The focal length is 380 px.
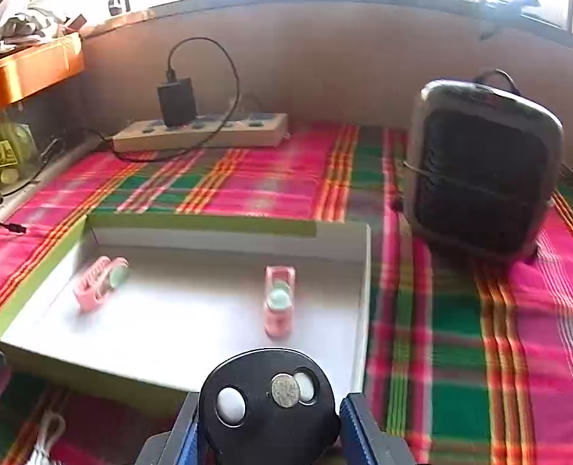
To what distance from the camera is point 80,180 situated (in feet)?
1.538

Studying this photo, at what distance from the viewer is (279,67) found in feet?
1.790

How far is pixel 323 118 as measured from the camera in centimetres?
57.5

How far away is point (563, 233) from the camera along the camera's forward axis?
0.325 m

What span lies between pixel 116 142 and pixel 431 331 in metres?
0.511

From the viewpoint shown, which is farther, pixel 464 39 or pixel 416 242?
pixel 464 39

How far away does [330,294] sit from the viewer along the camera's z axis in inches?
10.00

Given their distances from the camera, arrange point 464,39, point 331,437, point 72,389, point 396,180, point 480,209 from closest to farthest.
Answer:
point 331,437, point 72,389, point 480,209, point 396,180, point 464,39

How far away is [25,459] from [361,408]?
0.202 meters

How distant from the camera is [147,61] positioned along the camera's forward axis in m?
0.574

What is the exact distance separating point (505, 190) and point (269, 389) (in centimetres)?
22.7

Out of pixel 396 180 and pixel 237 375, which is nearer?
pixel 237 375

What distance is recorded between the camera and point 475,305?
0.243 metres

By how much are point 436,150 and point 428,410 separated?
18.1 centimetres

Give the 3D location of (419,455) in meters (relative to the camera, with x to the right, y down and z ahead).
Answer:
(0.070, 0.109, 0.157)

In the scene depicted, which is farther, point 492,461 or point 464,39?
point 464,39

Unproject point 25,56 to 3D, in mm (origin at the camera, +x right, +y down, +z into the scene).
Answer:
(-384, -297, 427)

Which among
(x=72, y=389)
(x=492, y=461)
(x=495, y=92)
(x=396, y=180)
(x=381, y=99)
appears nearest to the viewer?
(x=492, y=461)

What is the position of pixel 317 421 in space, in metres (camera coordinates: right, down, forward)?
(0.010, 0.057, 0.104)

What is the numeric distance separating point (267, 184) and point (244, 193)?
0.029 metres

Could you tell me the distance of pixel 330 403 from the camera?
10.8 centimetres

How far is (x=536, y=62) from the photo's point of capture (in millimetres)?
423

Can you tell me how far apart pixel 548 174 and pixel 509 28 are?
351 mm
